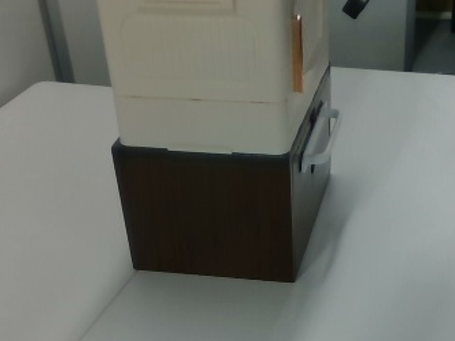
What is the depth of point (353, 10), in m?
1.04
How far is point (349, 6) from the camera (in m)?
1.04
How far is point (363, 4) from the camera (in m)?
1.04
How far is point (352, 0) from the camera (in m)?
1.04
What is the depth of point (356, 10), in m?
1.04
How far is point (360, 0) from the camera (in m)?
1.04
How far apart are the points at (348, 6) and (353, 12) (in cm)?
1.1
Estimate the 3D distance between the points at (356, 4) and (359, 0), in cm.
0.6
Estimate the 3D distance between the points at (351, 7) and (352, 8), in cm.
0.2
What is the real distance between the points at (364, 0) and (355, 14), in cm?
2.1
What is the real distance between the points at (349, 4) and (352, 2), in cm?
0.5
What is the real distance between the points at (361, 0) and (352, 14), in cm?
2.4
